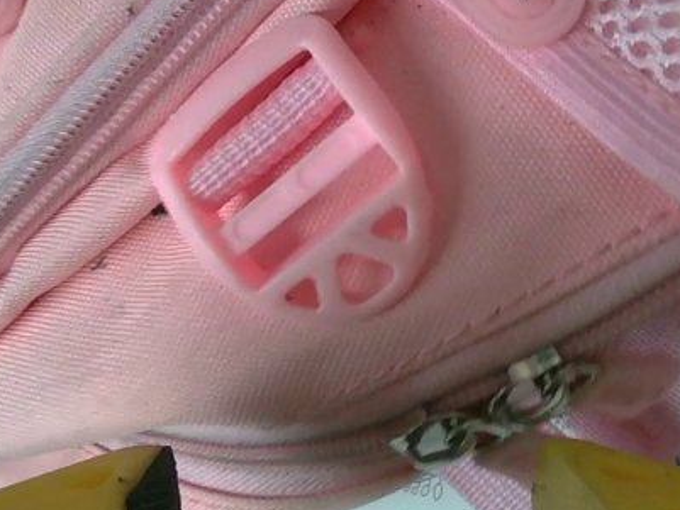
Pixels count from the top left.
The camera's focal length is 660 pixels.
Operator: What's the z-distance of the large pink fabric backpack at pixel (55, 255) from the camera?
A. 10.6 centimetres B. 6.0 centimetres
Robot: A.
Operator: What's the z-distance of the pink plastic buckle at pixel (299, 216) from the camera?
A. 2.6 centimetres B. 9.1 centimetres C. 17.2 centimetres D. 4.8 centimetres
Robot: B.
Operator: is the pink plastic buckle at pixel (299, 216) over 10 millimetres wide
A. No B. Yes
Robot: B.
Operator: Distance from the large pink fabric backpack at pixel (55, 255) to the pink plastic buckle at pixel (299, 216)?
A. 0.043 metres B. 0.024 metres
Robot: A.
